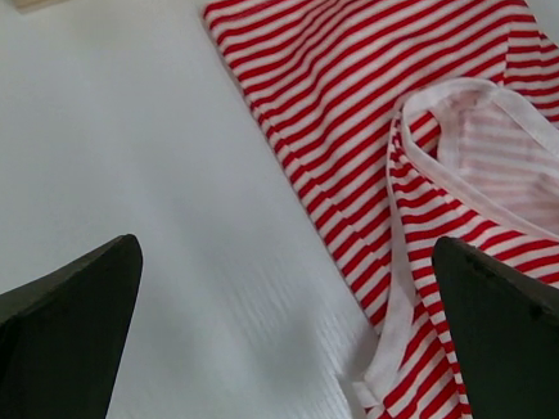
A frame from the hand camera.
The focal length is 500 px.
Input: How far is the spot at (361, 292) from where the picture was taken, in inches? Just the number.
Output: 10.4
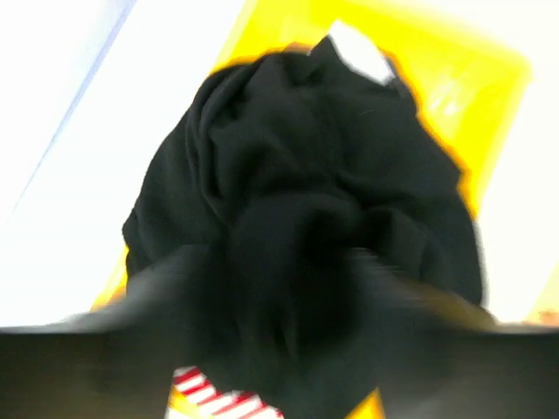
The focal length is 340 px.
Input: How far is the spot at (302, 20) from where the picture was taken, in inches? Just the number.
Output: 13.0
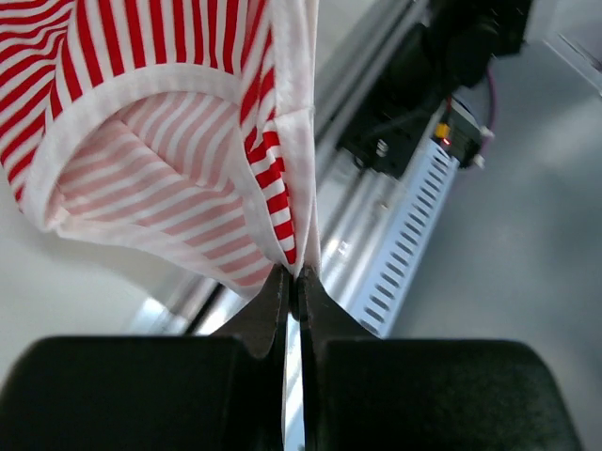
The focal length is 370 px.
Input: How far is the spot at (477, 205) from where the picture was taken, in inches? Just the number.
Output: 14.5
